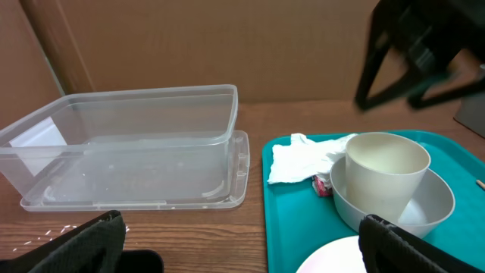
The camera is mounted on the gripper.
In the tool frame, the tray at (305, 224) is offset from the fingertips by 0.073 m to the right, 0.147 m down and 0.143 m forward.
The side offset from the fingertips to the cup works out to 0.158 m to the right.
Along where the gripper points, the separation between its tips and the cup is 0.157 m.
